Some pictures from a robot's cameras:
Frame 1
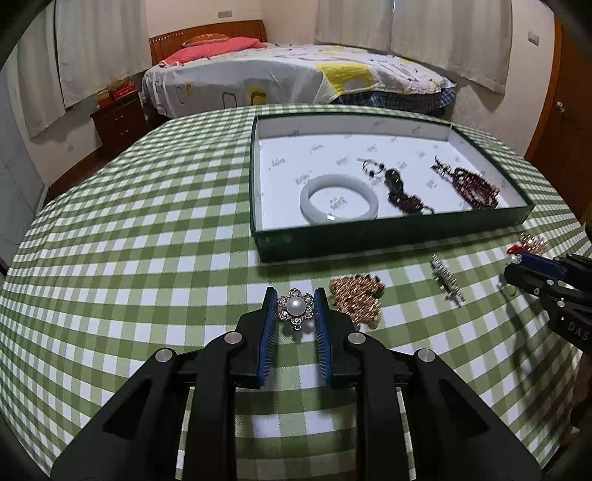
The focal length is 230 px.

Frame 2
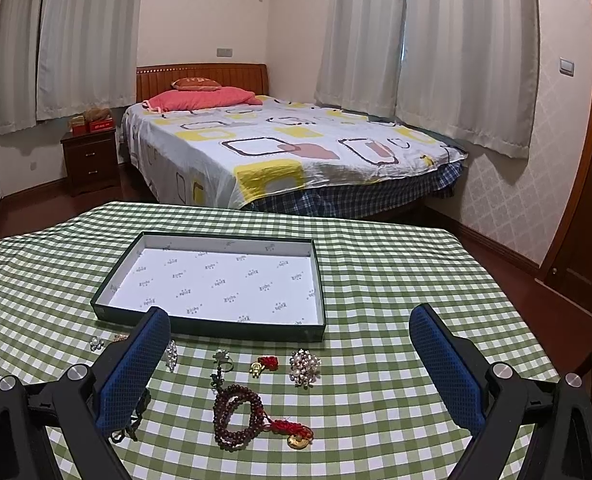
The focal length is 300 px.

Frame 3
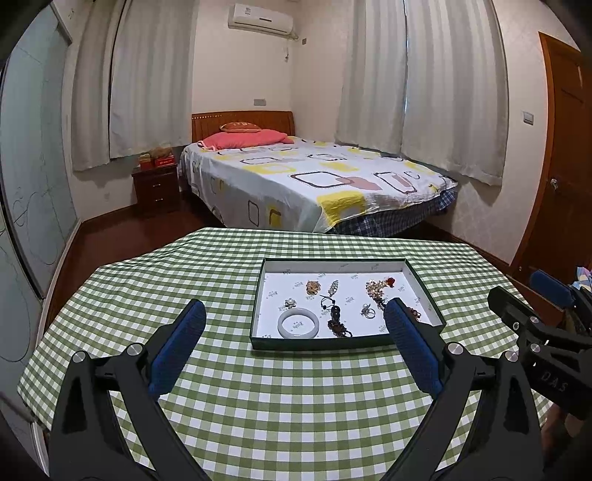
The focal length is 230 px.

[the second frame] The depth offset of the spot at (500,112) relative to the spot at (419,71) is -298 mm.
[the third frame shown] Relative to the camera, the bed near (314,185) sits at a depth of 853 mm.
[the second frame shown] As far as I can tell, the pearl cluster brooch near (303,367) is 321 mm from the camera.
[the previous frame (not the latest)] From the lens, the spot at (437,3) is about 1194 mm away.
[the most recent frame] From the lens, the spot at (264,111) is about 2517 mm away.
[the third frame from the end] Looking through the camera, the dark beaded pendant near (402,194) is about 197 mm away.
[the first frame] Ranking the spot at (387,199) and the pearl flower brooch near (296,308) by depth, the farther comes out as the spot at (387,199).
